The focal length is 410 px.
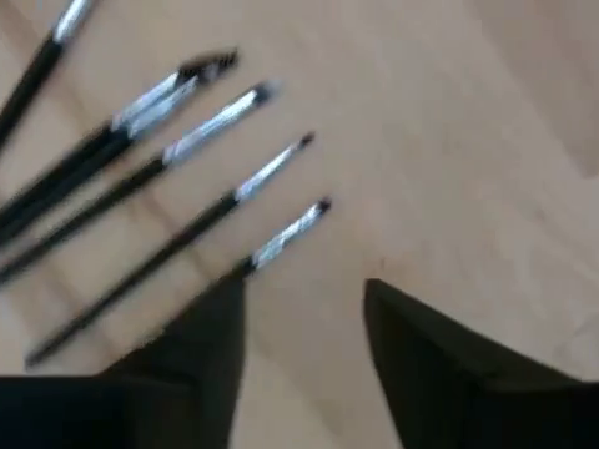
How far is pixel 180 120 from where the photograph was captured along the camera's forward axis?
5.91 inches

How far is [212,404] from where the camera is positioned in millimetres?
67

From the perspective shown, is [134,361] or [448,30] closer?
[134,361]

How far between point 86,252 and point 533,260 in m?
0.171

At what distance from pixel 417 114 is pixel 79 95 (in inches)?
5.11

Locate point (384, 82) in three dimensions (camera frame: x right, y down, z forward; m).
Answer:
(0.032, -0.054, 0.156)

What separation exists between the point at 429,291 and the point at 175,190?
104mm

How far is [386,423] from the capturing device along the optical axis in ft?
0.512

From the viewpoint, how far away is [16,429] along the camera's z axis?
3.3 cm

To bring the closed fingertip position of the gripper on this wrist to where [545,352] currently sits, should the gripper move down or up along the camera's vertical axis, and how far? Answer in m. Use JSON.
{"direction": "down", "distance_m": 0.030}

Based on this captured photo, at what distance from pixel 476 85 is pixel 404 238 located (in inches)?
2.53

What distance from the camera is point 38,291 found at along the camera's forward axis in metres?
0.146

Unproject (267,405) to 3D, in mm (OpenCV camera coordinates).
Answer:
(-12, 70, 153)

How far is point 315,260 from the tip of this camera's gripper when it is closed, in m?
0.045

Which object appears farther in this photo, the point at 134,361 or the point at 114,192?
the point at 114,192

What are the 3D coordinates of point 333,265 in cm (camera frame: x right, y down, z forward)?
(1.3, 1.5, 15.4)

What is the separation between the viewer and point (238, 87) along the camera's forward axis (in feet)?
0.497

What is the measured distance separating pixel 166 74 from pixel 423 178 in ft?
0.348

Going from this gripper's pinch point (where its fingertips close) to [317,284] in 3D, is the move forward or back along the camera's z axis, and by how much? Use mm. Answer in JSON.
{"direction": "forward", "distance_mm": 44}

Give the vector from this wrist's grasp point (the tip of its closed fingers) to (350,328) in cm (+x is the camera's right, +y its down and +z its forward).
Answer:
(1.8, 2.1, 4.5)

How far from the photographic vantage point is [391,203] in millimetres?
156

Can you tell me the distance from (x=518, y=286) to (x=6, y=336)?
0.198 meters

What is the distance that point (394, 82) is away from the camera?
156mm

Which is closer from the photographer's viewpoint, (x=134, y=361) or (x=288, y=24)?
(x=134, y=361)

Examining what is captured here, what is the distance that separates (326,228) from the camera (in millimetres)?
154
